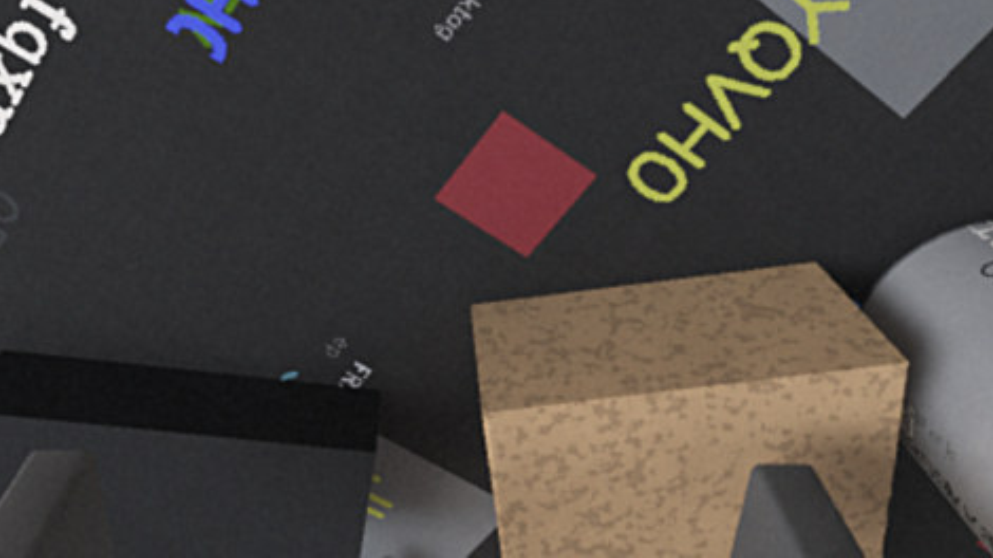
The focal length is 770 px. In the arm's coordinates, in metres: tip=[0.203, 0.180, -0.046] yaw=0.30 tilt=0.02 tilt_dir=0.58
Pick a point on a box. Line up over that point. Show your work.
Box: at (681, 411)
Where the gripper would land: (422, 342)
Offset right in the image ≈ 0.045 m
Offset up in the image ≈ 0.012 m (measured parallel to the ground, though from here the point appears below the landing spot)
Image right, in the arm's axes = (cos(yaw), sin(yaw)) = (cos(0.30), sin(0.30)) = (0.955, 0.296)
Image up, in the arm's axes = (-sin(yaw), cos(yaw)) = (-0.296, 0.955)
Move = offset right * image right + offset up * image up = 0.045 * (0.955, 0.296) + 0.012 * (-0.296, 0.955) = (0.039, 0.025) m
Target = tip + move = (0.203, 0.180) + (0.039, 0.025) = (0.242, 0.205) m
Length of the move = sqrt(0.039^2 + 0.025^2) = 0.046 m
Lined up already (within 0.02 m)? 0.046 >= 0.02, so no
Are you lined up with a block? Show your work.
Block: at (180, 453)
Where the gripper would land: (422, 342)
Offset right in the image ≈ -0.050 m
Offset up in the image ≈ -0.013 m
Image right, in the arm's axes = (cos(yaw), sin(yaw)) = (cos(0.30), sin(0.30)) = (0.955, 0.296)
Image up, in the arm's axes = (-sin(yaw), cos(yaw)) = (-0.296, 0.955)
Move = offset right * image right + offset up * image up = -0.050 * (0.955, 0.296) + (-0.013) * (-0.296, 0.955) = (-0.044, -0.027) m
Target = tip + move = (0.203, 0.180) + (-0.044, -0.027) = (0.159, 0.153) m
Length of the move = sqrt((-0.044)^2 + (-0.027)^2) = 0.052 m
Lined up (within 0.02 m)? 0.052 >= 0.02, so no
